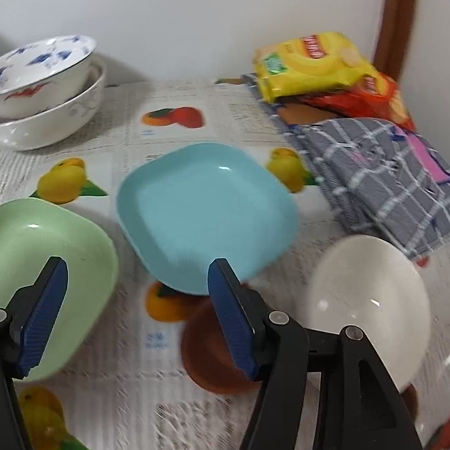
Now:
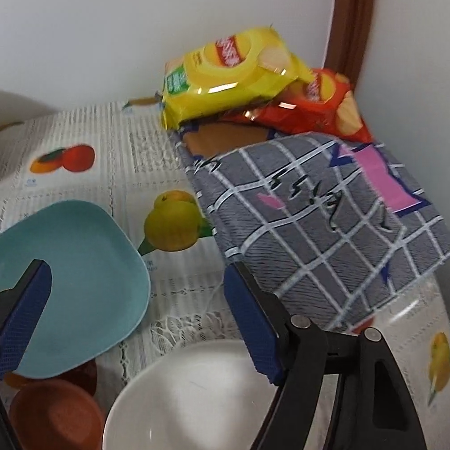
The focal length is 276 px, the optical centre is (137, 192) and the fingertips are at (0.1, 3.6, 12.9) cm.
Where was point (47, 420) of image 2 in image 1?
[208, 346]
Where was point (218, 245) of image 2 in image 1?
[322, 188]
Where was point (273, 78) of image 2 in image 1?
[349, 71]
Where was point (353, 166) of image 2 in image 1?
[406, 143]
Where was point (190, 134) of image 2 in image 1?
[282, 108]
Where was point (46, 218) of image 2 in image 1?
[184, 155]
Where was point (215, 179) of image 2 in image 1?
[321, 136]
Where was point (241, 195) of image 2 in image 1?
[343, 149]
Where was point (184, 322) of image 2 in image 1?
[311, 245]
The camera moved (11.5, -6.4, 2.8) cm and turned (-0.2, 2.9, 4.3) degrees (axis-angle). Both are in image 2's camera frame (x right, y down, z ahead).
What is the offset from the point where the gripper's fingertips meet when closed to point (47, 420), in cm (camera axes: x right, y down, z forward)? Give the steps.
Match in image 1: (208, 346)
Lens distortion: too large to triangulate
Depth ≈ 14.0 cm
Right of the camera ≈ -6.5 cm
Down from the camera ≈ 16.4 cm
Offset = (right, down, depth) − fingertips = (-6.5, 16.4, 14.0) − (0.1, 3.6, 12.9) = (-6.6, 12.8, 1.1) cm
Is that point where the fingertips would close? no
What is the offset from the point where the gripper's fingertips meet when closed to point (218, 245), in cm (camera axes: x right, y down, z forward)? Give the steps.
Match in image 1: (322, 188)
Lens distortion: too large to triangulate
Depth ≈ 23.0 cm
Right of the camera ≈ 7.0 cm
Down from the camera ≈ 4.5 cm
Offset = (right, down, depth) − fingertips = (7.0, 4.5, 23.0) − (0.1, 3.6, 12.9) = (6.9, 0.9, 10.1) cm
Is that point where the fingertips would close? no
